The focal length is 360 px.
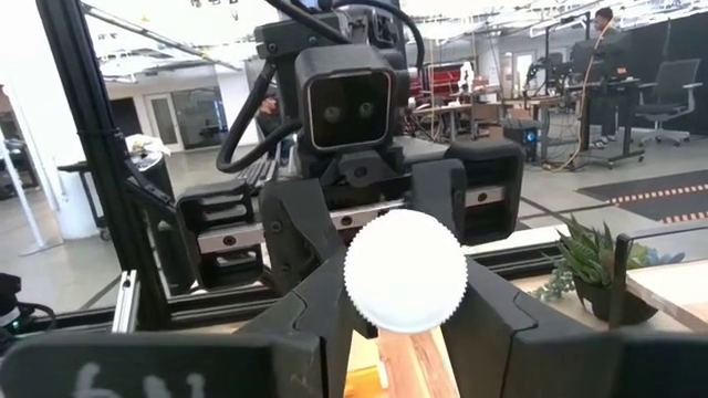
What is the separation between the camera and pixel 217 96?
14.544ft

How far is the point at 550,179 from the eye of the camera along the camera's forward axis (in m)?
3.88

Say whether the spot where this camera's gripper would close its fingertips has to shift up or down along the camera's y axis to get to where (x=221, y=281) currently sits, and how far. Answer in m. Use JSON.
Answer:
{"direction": "down", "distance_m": 0.025}

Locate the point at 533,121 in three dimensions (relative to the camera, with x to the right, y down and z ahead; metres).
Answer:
(2.229, -1.014, 4.510)

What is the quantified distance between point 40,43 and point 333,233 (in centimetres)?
449.9

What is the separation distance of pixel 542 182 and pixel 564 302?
3.76 metres

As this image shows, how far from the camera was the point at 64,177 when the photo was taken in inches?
138.35

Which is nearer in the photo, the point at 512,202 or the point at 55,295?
the point at 512,202

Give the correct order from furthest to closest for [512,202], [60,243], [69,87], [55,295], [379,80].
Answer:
[60,243]
[55,295]
[69,87]
[512,202]
[379,80]

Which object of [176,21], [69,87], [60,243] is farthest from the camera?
[176,21]

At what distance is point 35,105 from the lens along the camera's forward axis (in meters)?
3.32

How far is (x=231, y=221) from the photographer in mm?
189

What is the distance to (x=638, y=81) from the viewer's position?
409.7 cm

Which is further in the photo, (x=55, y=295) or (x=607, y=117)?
(x=607, y=117)

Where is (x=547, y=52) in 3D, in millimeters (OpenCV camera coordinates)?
(2393, -1881, 4486)

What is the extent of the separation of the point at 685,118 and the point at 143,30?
6.56 meters

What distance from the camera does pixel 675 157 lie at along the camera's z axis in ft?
13.32

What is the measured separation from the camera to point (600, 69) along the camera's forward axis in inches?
163.76

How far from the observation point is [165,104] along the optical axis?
4.34m

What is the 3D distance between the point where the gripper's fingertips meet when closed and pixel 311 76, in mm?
103

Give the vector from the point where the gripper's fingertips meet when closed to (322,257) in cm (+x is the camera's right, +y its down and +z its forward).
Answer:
(-2.6, 0.6, 4.5)

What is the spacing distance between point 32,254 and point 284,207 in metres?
4.61

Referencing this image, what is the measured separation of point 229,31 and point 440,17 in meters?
2.64

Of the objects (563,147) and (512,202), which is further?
(563,147)

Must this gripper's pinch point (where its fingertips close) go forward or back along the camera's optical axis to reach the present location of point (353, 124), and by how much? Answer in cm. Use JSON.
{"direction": "forward", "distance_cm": 8.1}

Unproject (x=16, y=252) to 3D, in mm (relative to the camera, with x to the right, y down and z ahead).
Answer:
(-3445, 521, 3560)

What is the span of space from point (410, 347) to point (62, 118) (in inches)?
167.96
